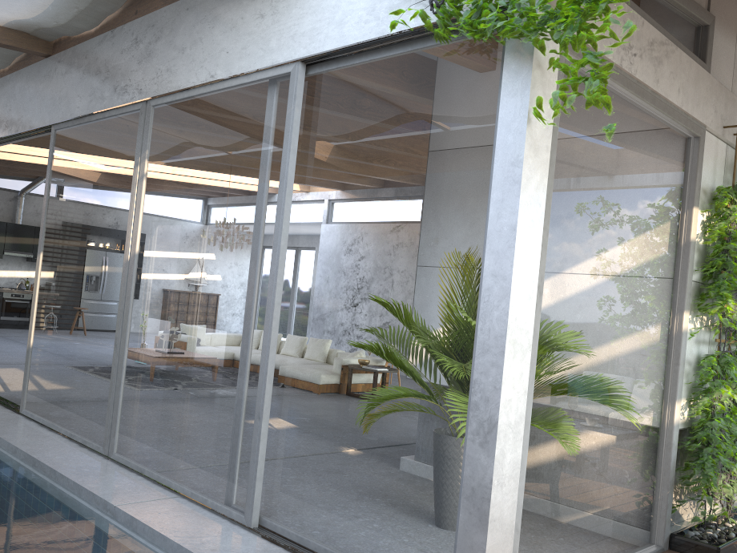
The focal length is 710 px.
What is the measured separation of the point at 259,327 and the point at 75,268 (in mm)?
2677

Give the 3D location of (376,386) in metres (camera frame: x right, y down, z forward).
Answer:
(0.04, 0.56, 3.61)

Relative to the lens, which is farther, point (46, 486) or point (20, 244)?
point (20, 244)

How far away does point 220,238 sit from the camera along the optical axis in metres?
4.58

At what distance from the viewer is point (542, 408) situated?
3327 millimetres

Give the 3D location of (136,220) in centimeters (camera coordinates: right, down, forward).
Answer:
(-176, -42, 539)

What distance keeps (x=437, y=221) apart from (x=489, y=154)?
0.41m

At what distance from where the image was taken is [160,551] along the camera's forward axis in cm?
377

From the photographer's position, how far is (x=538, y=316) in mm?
3186

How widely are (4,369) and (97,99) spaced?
5.00m

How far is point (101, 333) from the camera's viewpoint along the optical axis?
564 cm

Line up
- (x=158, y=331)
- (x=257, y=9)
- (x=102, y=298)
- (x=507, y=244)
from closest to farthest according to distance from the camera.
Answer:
(x=507, y=244)
(x=257, y=9)
(x=158, y=331)
(x=102, y=298)

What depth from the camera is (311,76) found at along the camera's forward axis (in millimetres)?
4222

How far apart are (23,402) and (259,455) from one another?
142 inches

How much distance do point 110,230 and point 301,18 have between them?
253 centimetres

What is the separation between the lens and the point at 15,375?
29.4 ft

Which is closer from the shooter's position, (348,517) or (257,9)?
(348,517)

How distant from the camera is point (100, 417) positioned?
552 centimetres

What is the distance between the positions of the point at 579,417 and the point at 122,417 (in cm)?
337

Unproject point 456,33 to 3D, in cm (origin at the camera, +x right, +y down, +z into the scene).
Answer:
(43, -118, 346)

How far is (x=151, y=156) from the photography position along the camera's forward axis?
17.5 feet

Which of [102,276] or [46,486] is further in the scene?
[102,276]

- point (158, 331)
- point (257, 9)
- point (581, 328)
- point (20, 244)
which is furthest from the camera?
point (20, 244)
